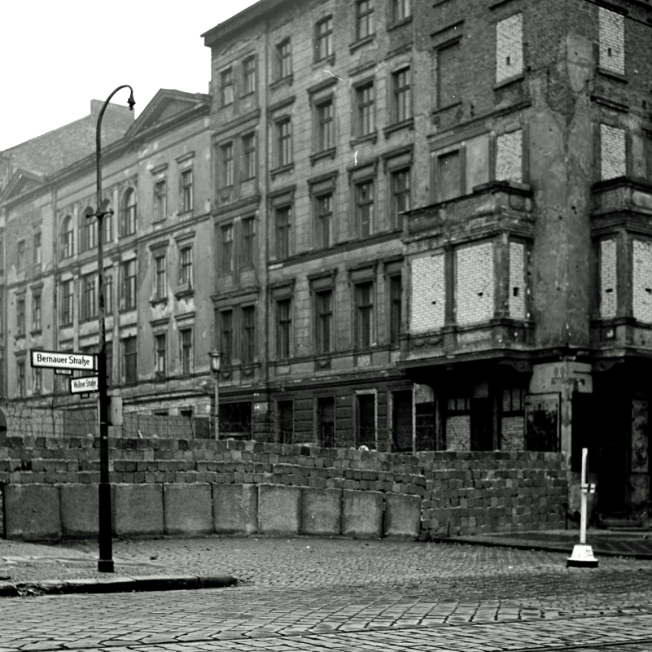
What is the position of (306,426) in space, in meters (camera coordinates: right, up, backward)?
(-0.64, -3.33, -41.91)

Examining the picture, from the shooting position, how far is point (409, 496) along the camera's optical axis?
27719 mm

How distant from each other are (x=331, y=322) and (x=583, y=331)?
1006 centimetres

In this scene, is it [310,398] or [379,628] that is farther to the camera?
[310,398]

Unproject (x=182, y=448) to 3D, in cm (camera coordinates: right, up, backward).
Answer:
(-281, -240, -2492)

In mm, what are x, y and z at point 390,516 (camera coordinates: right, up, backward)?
(1401, -4104, -27391)

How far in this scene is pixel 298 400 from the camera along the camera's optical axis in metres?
42.3

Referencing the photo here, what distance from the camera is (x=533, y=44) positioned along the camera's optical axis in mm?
34875

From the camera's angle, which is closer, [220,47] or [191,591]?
[191,591]

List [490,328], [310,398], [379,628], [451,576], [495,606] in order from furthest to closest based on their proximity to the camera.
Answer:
[310,398] > [490,328] > [451,576] > [495,606] > [379,628]

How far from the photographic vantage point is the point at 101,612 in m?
12.1

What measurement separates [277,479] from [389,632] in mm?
15525

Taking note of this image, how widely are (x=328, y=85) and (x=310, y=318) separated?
781cm

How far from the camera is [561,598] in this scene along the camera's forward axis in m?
14.3

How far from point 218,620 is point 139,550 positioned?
1036cm

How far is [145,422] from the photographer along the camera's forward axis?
117 ft

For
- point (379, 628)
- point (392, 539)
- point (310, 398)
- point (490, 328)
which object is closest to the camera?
point (379, 628)

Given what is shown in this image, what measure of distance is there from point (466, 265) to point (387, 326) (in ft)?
16.2

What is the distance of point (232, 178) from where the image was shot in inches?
1847

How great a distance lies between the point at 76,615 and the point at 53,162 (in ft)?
185

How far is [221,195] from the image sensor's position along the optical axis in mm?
47344

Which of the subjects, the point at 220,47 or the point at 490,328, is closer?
the point at 490,328

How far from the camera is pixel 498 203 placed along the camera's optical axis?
33.7m
